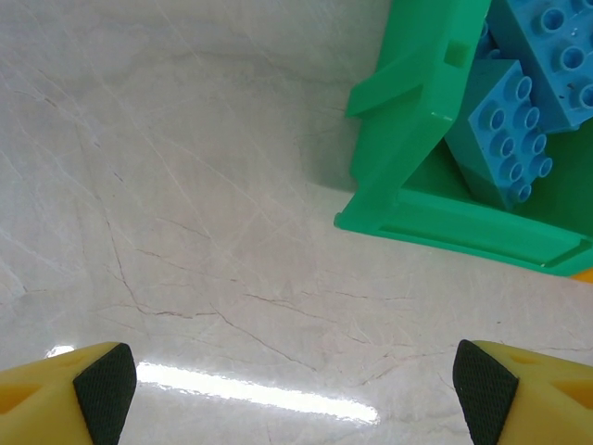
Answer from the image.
[request] How far does the green bin @ (408,120) sit from the gripper fingertips, in cm? Return JSON.
[reply] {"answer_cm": 7.8}
